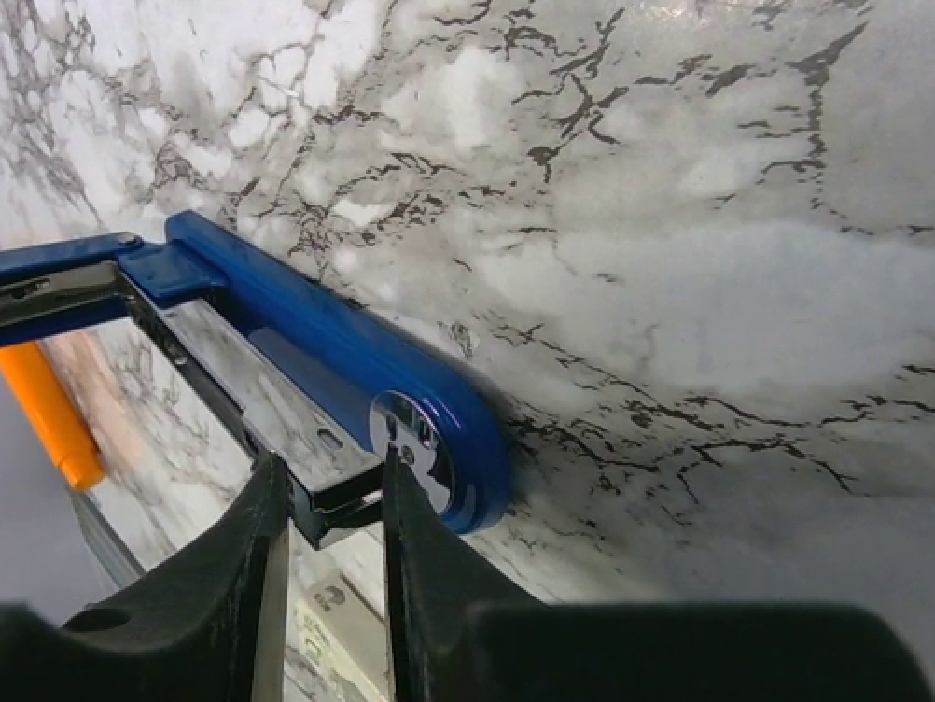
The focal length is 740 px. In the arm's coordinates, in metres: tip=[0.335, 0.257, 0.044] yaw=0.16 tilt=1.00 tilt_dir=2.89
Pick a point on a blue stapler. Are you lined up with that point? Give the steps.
Blue stapler: pixel (318, 385)
Spot straight below the gripper: (340, 477)
Offset right in the picture ≈ -0.029 m
Offset up in the picture ≈ 0.005 m
Picture right, in the arm's axes = (cos(yaw), sin(yaw)) = (cos(0.16), sin(0.16)) = (0.987, 0.159)
Picture up, in the arm's axes = (-sin(yaw), cos(yaw)) = (-0.159, 0.987)
Move = offset right × picture right + offset up × picture up = -0.029 × (0.987, 0.159) + 0.005 × (-0.159, 0.987) = (-0.029, 0.000) m
Target = tip + move = (0.335, 0.257) + (-0.029, 0.000) = (0.306, 0.257) m
Distance to move = √((-0.029)² + 0.000²) = 0.029 m
Lined up (within 0.02 m)? 0.029 ≥ 0.02, so no
